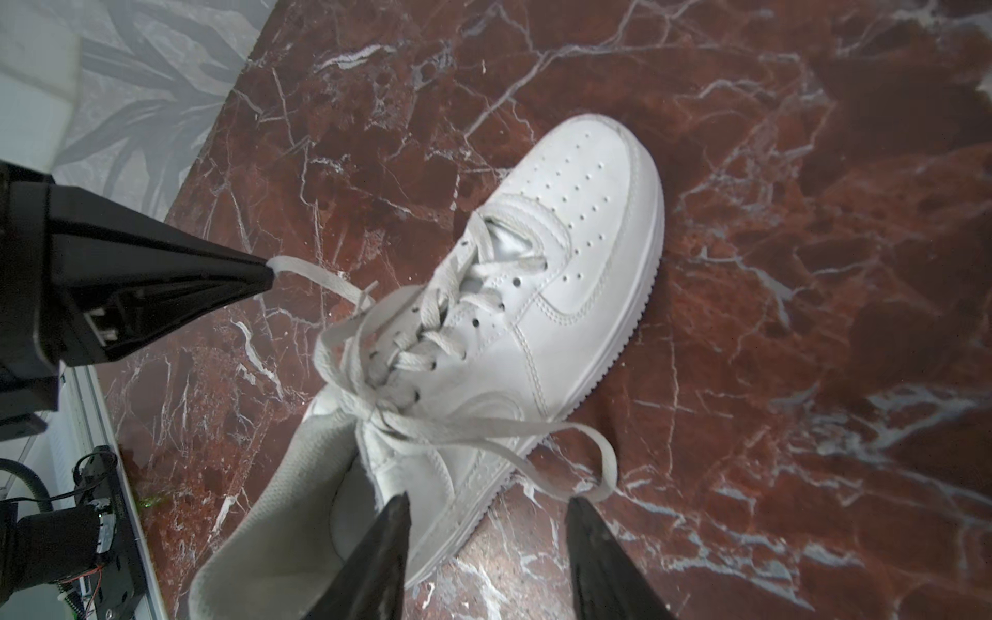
Ignoring left-right and up-down, how far ahead of the fingers along the approach axis is the white sneaker in inches? Digits only.
3

